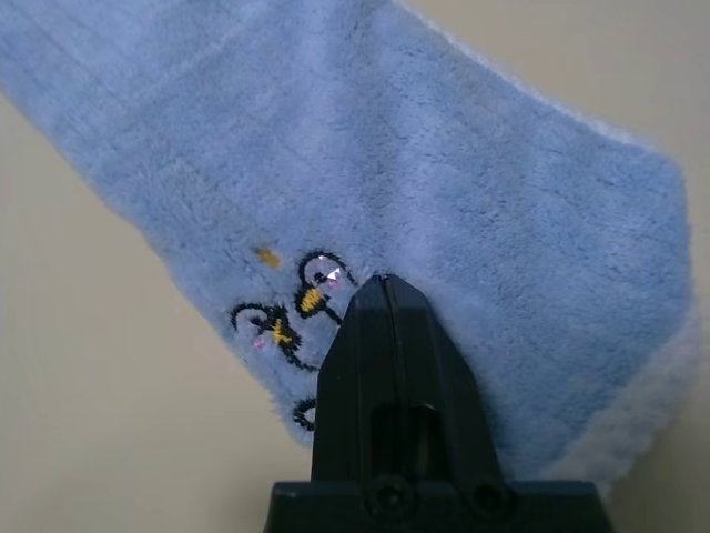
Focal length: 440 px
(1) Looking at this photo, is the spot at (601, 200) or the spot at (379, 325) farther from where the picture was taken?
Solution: spot at (601, 200)
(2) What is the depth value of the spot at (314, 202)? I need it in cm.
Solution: 12.5
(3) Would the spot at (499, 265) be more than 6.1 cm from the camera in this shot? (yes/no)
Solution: Yes.
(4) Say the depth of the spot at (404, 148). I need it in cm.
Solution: 12.3
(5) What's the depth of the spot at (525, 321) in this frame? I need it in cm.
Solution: 11.5
